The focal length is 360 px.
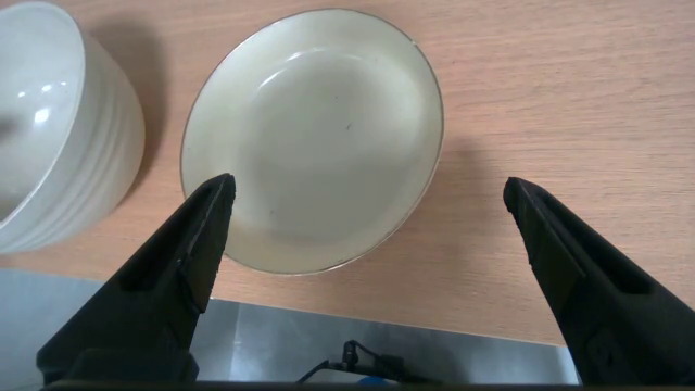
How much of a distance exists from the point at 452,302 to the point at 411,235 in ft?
0.120

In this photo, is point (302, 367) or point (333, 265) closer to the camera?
point (333, 265)

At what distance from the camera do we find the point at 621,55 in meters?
0.172

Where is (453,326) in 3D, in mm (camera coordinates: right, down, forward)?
(48, 59, 156)

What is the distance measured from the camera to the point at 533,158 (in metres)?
0.169

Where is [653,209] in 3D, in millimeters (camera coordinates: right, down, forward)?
(131, 6, 148)

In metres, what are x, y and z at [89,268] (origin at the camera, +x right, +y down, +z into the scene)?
(-0.168, 0.049, 0.227)

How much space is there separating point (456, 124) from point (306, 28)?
0.104 metres

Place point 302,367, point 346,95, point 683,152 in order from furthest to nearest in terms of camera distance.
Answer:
1. point 302,367
2. point 346,95
3. point 683,152

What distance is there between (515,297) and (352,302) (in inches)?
2.91

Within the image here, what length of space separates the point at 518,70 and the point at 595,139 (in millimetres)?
53

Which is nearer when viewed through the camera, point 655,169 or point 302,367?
point 655,169

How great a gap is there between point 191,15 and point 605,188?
30.6cm

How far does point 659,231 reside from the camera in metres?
0.145

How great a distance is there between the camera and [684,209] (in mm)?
145

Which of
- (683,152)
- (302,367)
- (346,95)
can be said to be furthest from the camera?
(302,367)

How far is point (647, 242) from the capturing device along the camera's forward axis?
14.4 cm

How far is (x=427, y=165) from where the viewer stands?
0.177 meters

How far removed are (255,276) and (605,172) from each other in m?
0.179

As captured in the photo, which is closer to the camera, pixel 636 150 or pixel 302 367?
pixel 636 150

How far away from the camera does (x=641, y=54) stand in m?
0.170

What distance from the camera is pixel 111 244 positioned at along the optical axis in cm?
22.8

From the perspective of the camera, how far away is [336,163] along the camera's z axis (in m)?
0.199
